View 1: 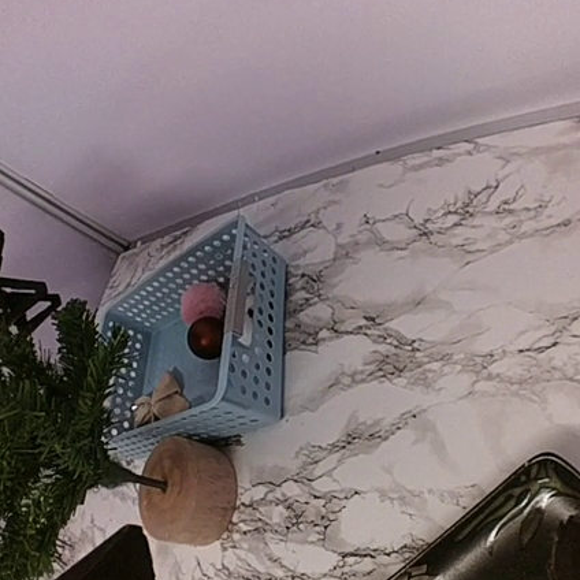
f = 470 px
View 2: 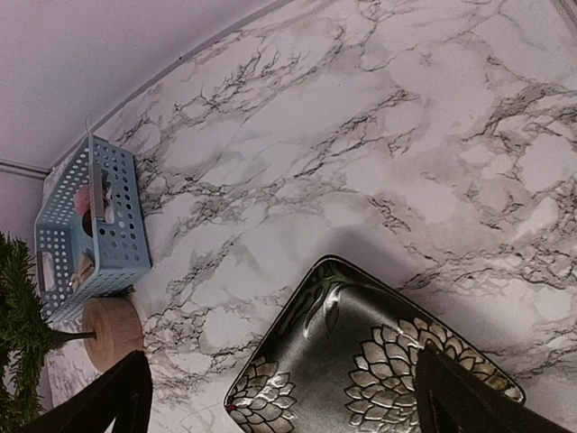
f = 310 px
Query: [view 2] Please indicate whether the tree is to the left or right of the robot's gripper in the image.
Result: left
